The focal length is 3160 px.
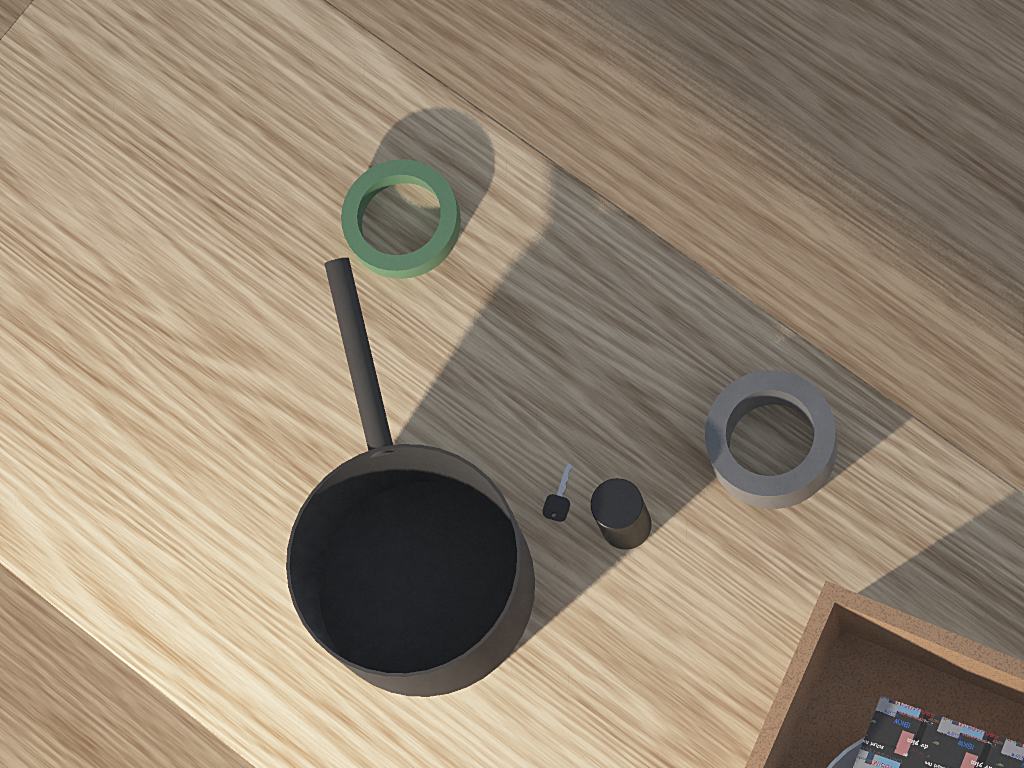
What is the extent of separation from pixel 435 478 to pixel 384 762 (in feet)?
0.825

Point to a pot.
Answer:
(406, 550)

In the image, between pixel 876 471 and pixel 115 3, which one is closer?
pixel 876 471

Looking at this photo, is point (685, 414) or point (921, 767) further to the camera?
point (685, 414)

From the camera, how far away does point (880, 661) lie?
269.0cm

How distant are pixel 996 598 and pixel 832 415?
0.209 m

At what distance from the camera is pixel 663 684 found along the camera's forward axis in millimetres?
2713

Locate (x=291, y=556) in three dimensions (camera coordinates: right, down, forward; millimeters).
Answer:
(-186, 146, 2674)

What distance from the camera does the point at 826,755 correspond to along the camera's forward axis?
2.675 m

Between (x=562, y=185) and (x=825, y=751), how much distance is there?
0.563 m

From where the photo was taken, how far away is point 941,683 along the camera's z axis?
2.678 metres

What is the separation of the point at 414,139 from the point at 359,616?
0.443 m

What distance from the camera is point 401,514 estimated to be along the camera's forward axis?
278.1cm

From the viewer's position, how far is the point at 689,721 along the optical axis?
270.2 cm

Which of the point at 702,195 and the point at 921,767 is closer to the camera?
the point at 921,767

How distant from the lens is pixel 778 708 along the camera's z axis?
2.573 m

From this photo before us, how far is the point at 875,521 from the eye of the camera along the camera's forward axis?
2.726 m

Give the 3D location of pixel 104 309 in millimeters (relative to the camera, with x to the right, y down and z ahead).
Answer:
(-370, -68, 2876)
